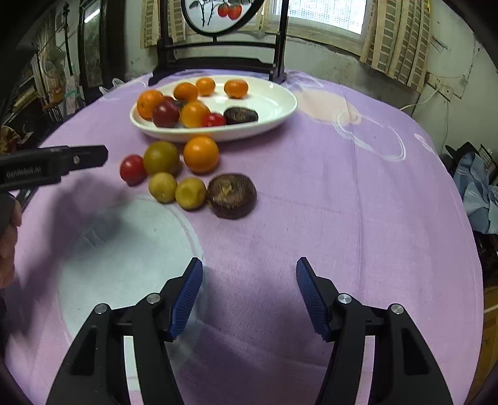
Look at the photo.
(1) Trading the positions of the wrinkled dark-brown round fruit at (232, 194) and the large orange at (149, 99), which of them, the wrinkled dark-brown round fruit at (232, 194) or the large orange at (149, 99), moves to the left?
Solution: The wrinkled dark-brown round fruit.
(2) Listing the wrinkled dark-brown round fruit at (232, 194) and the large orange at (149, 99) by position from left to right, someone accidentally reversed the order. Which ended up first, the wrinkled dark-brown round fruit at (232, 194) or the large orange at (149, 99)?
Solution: The wrinkled dark-brown round fruit.
